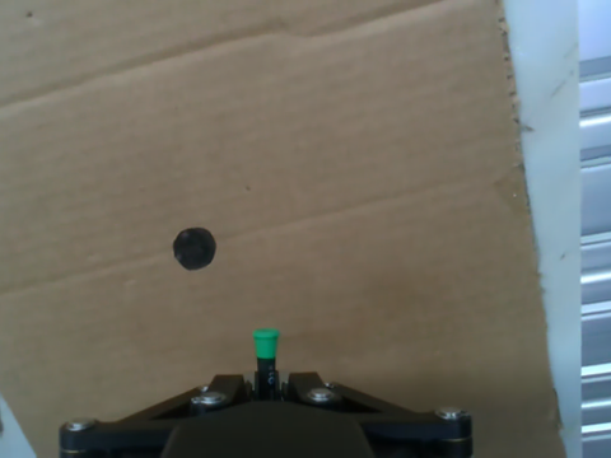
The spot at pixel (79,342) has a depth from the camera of 29.9 centimeters.
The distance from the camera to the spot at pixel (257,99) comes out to 24.9 centimeters.
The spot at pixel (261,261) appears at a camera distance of 28.0 centimeters.
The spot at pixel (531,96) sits 25.5 centimeters from the camera.
